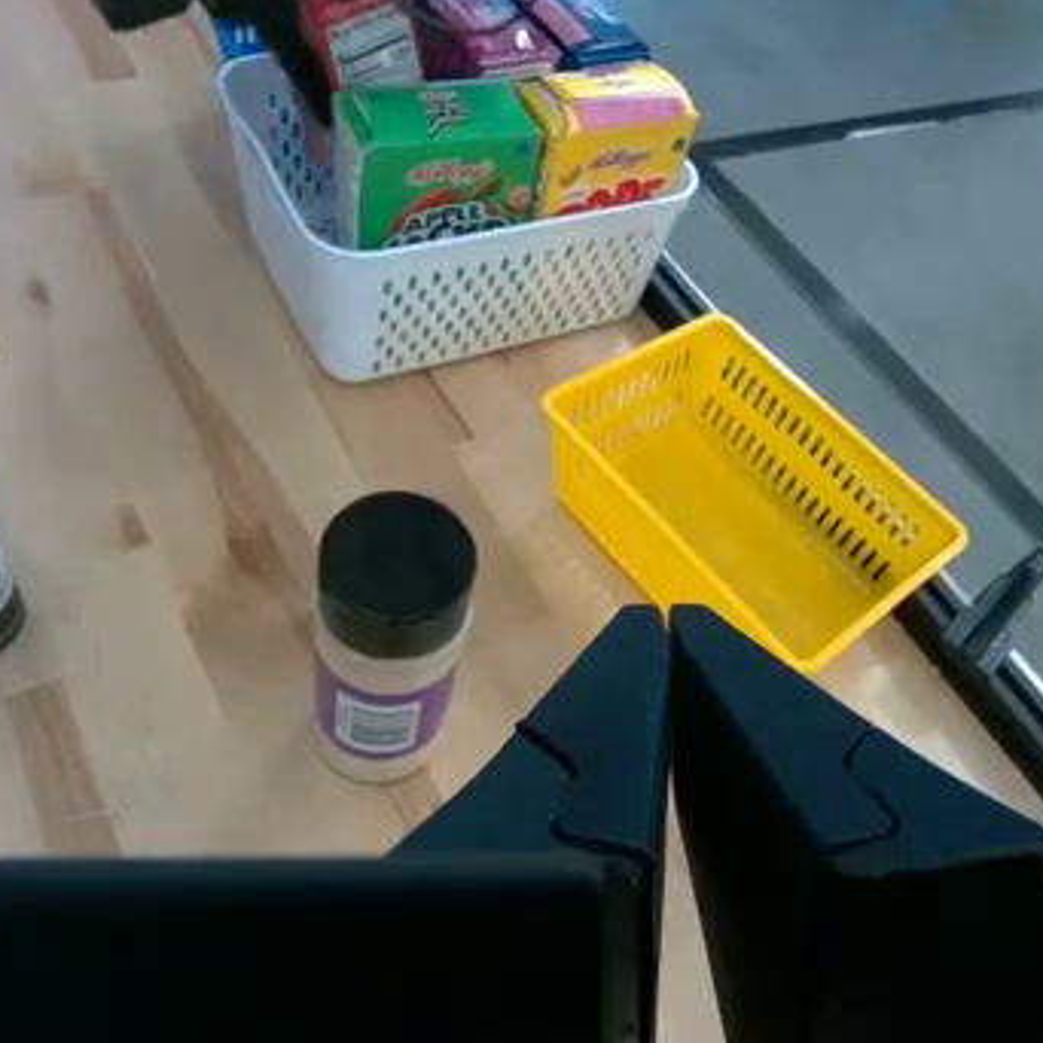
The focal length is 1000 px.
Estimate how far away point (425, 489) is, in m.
0.431
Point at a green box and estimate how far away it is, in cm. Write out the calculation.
Location: (437, 144)
Opposite edges: (432, 87), (443, 236)
Apparent size = √((443 - 432)² + (236 - 87)²) = 149 px
Actual size ≈ 5.7 cm
Depth = focal length × actual size / apparent size = 1000 × 5.7 / 149 = 38.3 cm
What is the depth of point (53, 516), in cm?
38.6
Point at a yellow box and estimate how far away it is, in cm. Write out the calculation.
Location: (614, 111)
Opposite edges: (603, 69), (623, 202)
Apparent size = √((623 - 603)² + (202 - 69)²) = 134 px
Actual size ≈ 5.5 cm
Depth = focal length × actual size / apparent size = 1000 × 5.5 / 134 = 41.0 cm
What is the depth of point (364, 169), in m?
0.372
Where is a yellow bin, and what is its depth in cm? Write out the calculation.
Location: (763, 523)
Opposite edges: (593, 370), (873, 619)
Apparent size = √((873 - 593)² + (619 - 370)²) = 375 px
Actual size ≈ 15.9 cm
Depth = focal length × actual size / apparent size = 1000 × 15.9 / 375 = 42.4 cm
